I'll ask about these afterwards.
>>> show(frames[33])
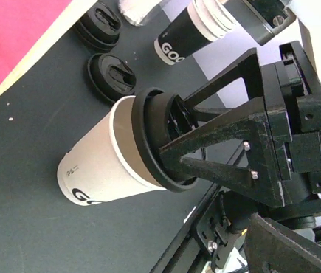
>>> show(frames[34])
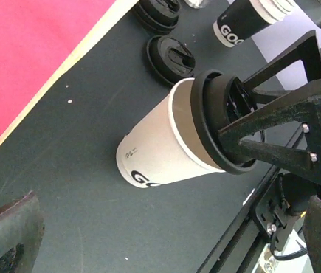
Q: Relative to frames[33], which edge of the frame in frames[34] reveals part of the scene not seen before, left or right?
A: left
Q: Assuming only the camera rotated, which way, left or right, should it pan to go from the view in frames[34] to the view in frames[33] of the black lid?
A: right
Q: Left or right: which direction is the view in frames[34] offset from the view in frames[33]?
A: left
